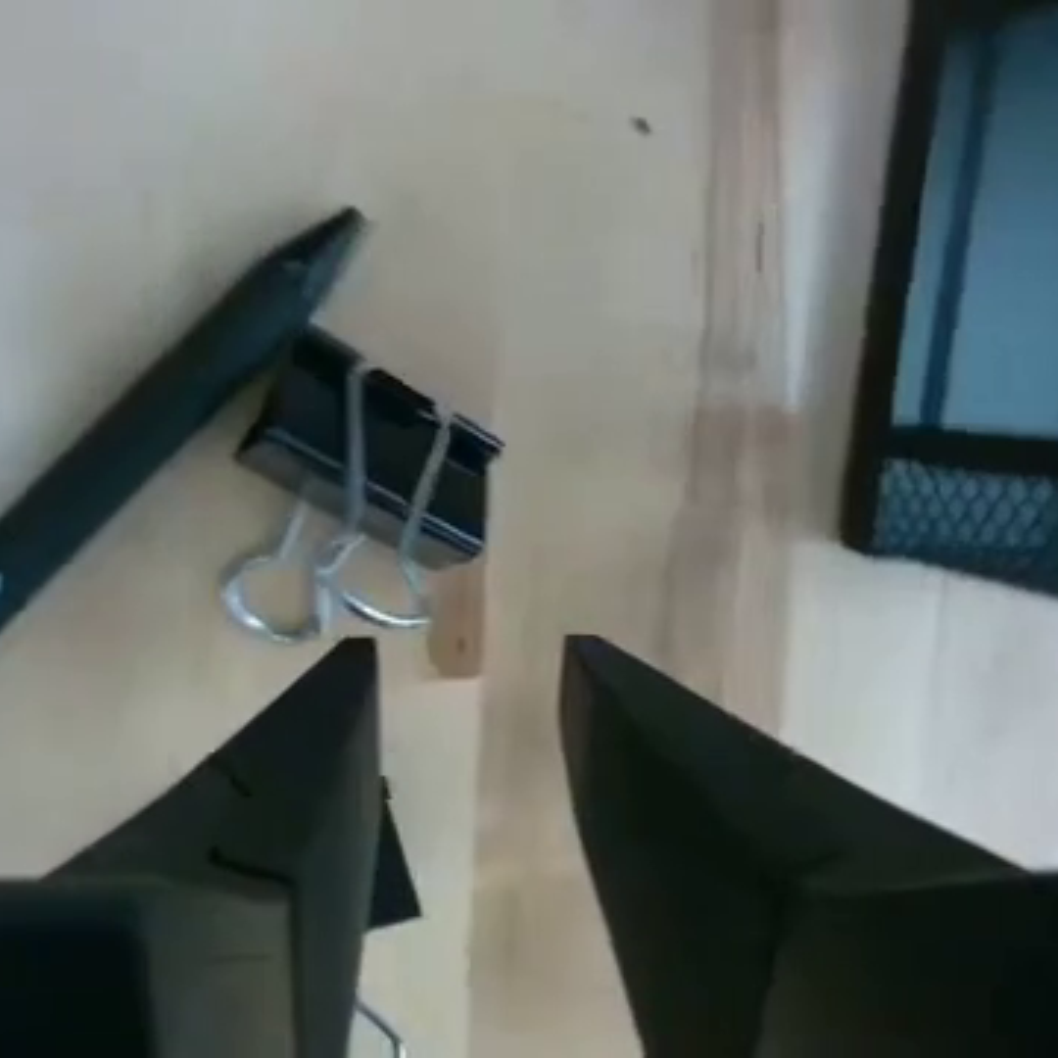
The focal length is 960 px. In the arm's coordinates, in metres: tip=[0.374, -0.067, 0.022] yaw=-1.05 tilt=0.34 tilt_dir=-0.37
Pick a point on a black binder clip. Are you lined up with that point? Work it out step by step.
Black binder clip: at (377, 480)
Where the gripper would land: (411, 623)
Gap right in the image: about -0.006 m
Gap up in the image: about 0.022 m
Image right, in the arm's axes = (cos(yaw), sin(yaw)) = (cos(-1.05), sin(-1.05)) = (0.498, -0.867)
Image up, in the arm's axes = (-sin(yaw), cos(yaw)) = (0.867, 0.498)
Move = gap right * image right + gap up * image up = -0.006 * (0.498, -0.867) + 0.022 * (0.867, 0.498) = (0.016, 0.016) m
New position = tip + move = (0.374, -0.067) + (0.016, 0.016) = (0.390, -0.051) m
Distance to move = sqrt(0.016^2 + 0.016^2) = 0.023 m
Lined up (within 0.02 m)? 0.023 >= 0.02, so no
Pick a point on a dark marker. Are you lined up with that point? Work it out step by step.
Dark marker: at (66, 501)
Where the gripper would land: (411, 623)
Gap right in the image: about -0.046 m
Gap up in the image: about 0.021 m
Image right, in the arm's axes = (cos(yaw), sin(yaw)) = (cos(-1.05), sin(-1.05)) = (0.498, -0.867)
Image up, in the arm's axes = (-sin(yaw), cos(yaw)) = (0.867, 0.498)
Move = gap right * image right + gap up * image up = -0.046 * (0.498, -0.867) + 0.021 * (0.867, 0.498) = (-0.005, 0.050) m
New position = tip + move = (0.374, -0.067) + (-0.005, 0.050) = (0.369, -0.017) m
Distance to move = sqrt((-0.005)^2 + 0.050^2) = 0.050 m
Lined up (within 0.02 m)? 0.050 >= 0.02, so no
